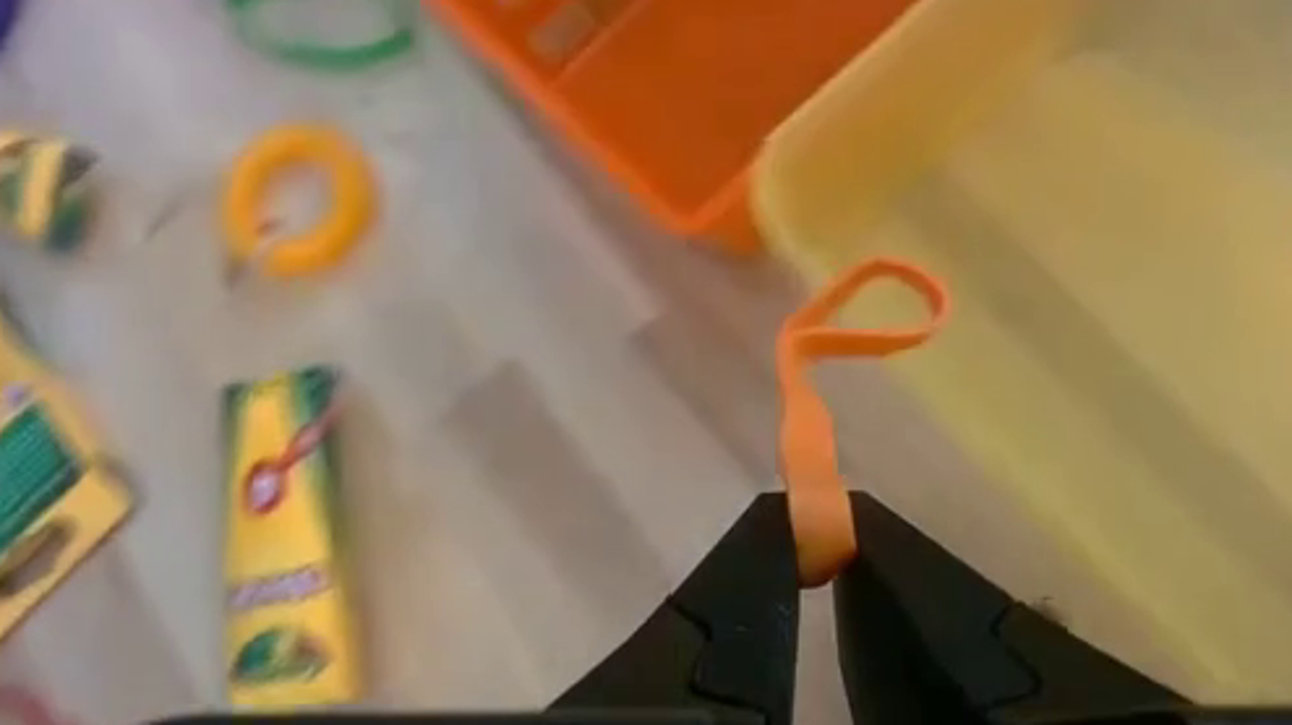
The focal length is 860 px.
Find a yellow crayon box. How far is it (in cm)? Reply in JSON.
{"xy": [293, 640], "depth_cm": 22.5}
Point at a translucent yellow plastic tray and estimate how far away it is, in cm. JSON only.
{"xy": [1220, 152], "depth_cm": 22.7}
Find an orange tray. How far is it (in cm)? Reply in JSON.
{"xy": [664, 35], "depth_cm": 26.2}
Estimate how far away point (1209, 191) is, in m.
0.23
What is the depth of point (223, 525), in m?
0.26
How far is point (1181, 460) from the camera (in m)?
0.21
